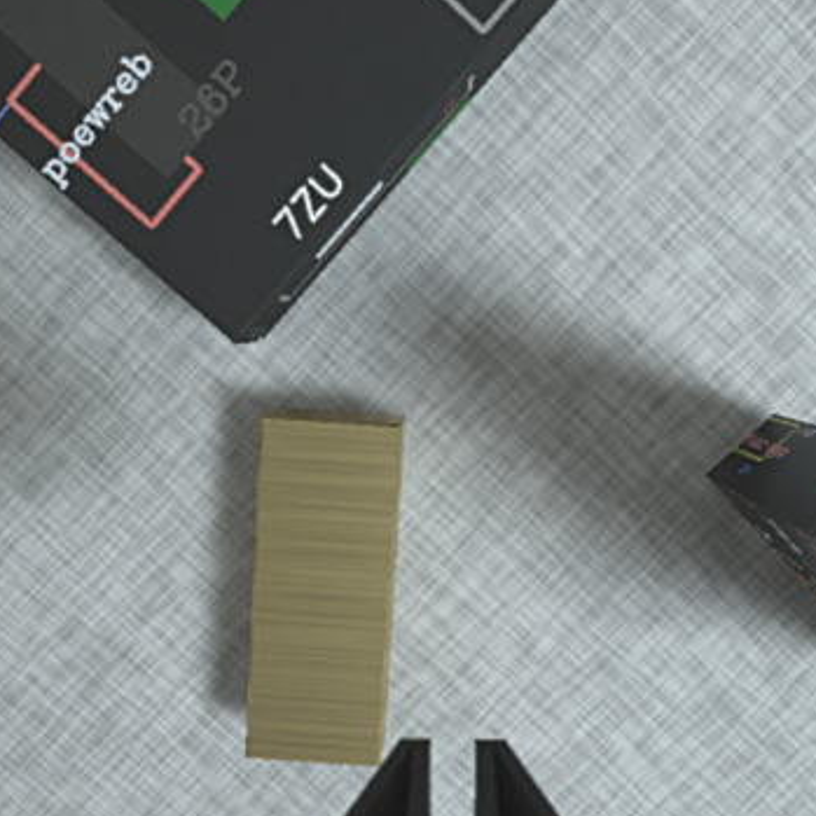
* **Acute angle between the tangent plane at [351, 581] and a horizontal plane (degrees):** 0
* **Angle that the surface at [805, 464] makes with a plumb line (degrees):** 0
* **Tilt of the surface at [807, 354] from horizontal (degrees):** 0
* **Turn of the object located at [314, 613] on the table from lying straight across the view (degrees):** 86
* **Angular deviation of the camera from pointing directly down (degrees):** 6
